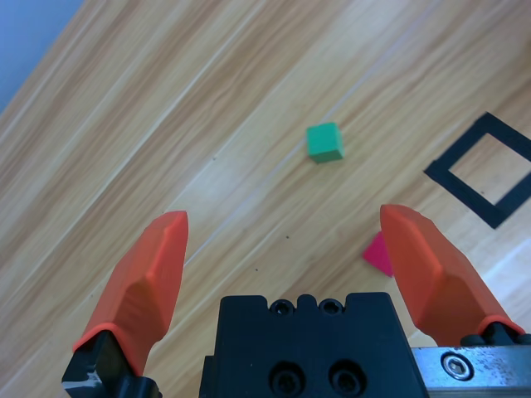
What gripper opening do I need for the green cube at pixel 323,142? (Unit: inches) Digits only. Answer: 1.9
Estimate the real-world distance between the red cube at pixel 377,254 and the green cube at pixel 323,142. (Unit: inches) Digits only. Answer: 6.2
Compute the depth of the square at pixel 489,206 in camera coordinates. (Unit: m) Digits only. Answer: 0.376
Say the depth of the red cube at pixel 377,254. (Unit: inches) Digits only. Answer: 14.9
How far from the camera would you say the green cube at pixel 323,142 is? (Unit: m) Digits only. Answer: 0.431
